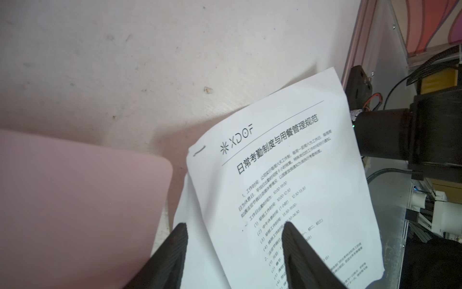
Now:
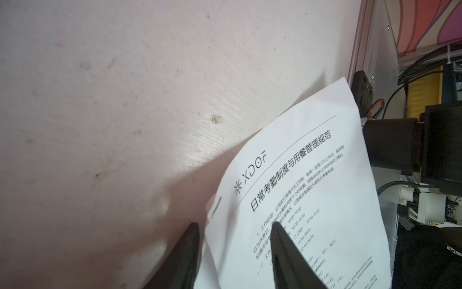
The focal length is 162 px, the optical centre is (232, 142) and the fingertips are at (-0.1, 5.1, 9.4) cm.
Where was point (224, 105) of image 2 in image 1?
[215, 80]
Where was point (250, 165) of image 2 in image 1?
[237, 133]
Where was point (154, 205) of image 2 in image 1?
[153, 148]
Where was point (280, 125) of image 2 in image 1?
[267, 104]
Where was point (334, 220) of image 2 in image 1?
[321, 200]
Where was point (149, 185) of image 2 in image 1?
[151, 132]
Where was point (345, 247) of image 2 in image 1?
[332, 228]
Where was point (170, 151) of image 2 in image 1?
[168, 109]
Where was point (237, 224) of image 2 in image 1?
[223, 181]
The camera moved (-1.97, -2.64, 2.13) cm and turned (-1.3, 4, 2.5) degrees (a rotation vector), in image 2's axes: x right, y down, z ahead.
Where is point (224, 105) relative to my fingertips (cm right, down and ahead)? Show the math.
Same point in image 1: (215, 80)
Lens distortion: small
Corrected for the turn = (215, 80) rotated by (1.3, -4, -2.5) degrees = (200, 76)
Shift in y = 76 - 105 = -29 px
Pixels from centre = 76 - 142 = -66 px
Depth = (focal length × move down - pixels from centre × move ahead) / shift = (162 × (-2.64) - (-66) × 2.13) / (-29) = (-427.68 - (-140.58)) / (-29) = -287.1 / (-29) = 9.9 cm
Right of the camera ≈ -0.5 cm
Down from the camera ≈ -2.1 cm
From the fingertips = (right, down, depth) - fingertips = (-0.5, -2.1, 9.9) - (-0.1, 5.1, 9.4) = (-0.4, -7.2, 0.5) cm
Between the fingers? no
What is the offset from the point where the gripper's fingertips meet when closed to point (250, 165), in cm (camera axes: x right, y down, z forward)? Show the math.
Same point in image 1: (237, 133)
Lens distortion: small, but non-square pixels can throw off triangulation
Depth ≈ 12.2 cm
Right of the camera = (x - centre x) × depth / focal length = (250 - 232) × 12.2 / 162 = 1.4 cm
Down from the camera = (y - centre y) × depth / focal length = (165 - 142) × 12.2 / 162 = 1.7 cm
From the fingertips = (right, down, depth) - fingertips = (1.4, 1.7, 12.2) - (-0.1, 5.1, 9.4) = (1.5, -3.4, 2.8) cm
Between the fingers? no
